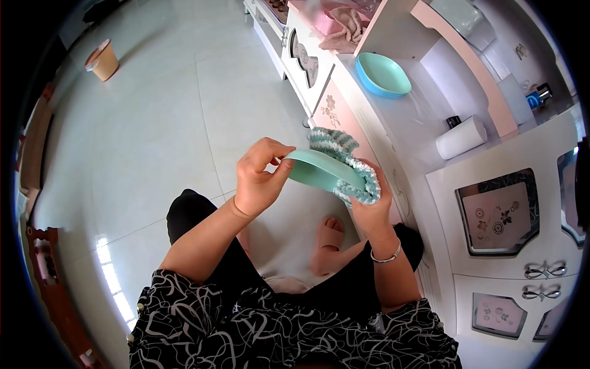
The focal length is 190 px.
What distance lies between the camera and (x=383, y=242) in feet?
0.837

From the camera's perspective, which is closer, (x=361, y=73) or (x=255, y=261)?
(x=361, y=73)

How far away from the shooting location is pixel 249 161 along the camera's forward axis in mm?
213

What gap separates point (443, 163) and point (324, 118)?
1.246ft

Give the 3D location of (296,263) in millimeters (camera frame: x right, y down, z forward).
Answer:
(-29, 301, 683)

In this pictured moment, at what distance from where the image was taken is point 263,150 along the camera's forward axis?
0.698 ft

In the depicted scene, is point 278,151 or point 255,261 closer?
point 278,151

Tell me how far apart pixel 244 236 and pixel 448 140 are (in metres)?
0.672

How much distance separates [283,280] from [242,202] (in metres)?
0.356

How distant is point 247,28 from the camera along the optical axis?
0.862 meters

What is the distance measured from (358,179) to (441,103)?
46.9 cm

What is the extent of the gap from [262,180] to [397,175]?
0.291m

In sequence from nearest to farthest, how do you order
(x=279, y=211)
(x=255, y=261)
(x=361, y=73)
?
1. (x=361, y=73)
2. (x=255, y=261)
3. (x=279, y=211)

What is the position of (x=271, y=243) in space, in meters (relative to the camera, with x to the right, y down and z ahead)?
(-0.117, 0.212, 0.658)

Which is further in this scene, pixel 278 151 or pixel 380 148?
pixel 380 148

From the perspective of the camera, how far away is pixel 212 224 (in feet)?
0.781

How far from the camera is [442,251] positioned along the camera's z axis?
0.316 metres

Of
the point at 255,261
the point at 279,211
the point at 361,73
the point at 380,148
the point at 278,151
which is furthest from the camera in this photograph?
the point at 279,211

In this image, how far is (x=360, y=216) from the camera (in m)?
0.258

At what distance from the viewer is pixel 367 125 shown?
40.1 cm

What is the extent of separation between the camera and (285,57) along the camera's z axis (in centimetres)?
67.4

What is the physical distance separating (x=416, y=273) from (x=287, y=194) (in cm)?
55.2

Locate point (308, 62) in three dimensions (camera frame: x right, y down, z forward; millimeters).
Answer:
(16, -430, 561)
